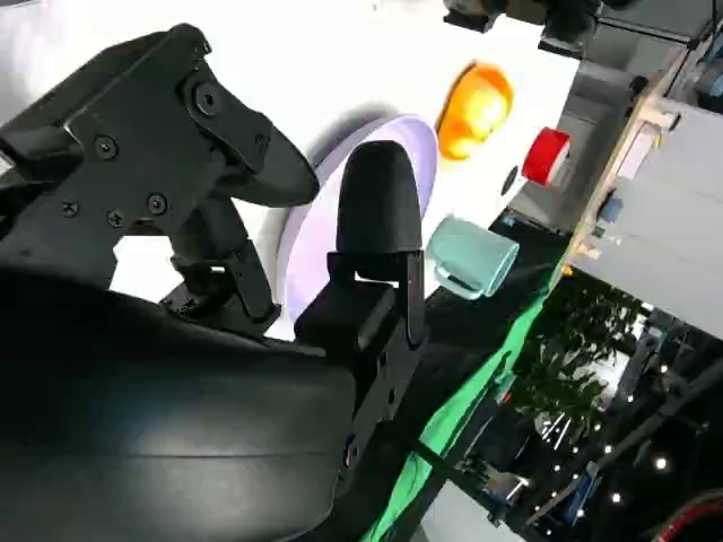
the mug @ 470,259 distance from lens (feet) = 1.8
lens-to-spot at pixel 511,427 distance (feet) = 11.5
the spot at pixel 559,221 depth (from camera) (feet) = 7.0
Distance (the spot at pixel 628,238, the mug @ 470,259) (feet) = 6.9
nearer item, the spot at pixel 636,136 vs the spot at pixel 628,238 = spot at pixel 636,136
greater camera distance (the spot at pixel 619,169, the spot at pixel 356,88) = spot at pixel 619,169
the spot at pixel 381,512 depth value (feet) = 2.6
